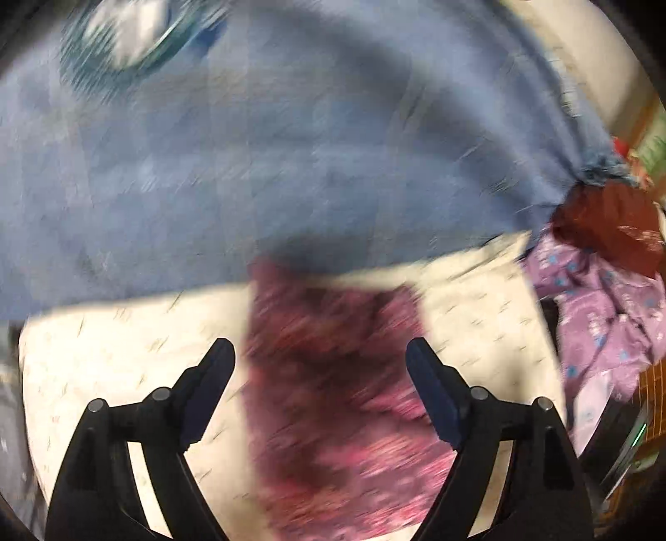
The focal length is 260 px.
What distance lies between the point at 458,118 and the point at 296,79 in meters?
0.165

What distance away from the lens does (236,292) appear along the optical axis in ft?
0.966

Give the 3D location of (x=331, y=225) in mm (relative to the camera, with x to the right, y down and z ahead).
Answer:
(7, -50, 267)

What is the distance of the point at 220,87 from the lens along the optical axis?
0.493 ft

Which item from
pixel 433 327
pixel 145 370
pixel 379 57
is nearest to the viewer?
pixel 379 57

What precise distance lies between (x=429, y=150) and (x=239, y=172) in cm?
18.9

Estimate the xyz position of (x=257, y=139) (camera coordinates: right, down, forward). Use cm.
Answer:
(-5.7, -11.2, 19.0)

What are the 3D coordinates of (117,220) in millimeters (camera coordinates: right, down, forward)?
(-207, -52, 190)

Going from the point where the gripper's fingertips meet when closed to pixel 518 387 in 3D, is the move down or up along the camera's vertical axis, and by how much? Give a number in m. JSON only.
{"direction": "down", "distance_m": 0.145}

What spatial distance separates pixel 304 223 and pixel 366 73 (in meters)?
0.159

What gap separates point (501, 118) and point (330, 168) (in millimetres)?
221

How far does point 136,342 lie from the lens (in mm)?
234

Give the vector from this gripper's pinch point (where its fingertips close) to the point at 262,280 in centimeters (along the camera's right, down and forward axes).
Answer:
(-6.8, -2.7, 14.3)

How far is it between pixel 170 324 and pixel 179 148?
0.632 feet

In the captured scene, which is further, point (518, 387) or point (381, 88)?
point (518, 387)

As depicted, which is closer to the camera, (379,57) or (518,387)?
(379,57)

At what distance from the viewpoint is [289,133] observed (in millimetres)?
193

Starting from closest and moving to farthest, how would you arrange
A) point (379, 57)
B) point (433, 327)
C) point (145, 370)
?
point (379, 57) → point (145, 370) → point (433, 327)

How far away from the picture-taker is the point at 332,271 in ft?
1.036

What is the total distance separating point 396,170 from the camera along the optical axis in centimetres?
23.9

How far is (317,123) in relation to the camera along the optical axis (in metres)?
0.192

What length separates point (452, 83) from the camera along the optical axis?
17.4 centimetres

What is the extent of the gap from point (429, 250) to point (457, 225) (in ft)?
0.173

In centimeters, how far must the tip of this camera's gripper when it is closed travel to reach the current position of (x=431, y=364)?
5.8

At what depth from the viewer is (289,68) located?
0.501 ft

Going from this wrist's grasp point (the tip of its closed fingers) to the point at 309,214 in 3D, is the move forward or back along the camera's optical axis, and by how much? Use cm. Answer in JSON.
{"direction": "forward", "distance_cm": 12.0}
